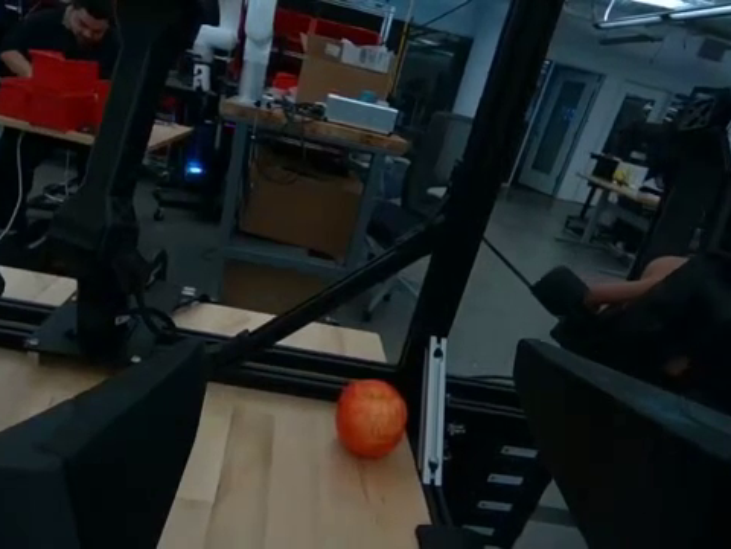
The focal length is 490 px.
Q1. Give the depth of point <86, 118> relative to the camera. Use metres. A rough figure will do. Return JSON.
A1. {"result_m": 1.8}

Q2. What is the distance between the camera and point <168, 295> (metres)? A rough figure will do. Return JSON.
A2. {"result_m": 0.7}

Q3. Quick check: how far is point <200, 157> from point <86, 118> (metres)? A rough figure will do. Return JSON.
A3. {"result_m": 1.4}

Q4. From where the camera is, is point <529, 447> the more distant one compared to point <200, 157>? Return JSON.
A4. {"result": false}

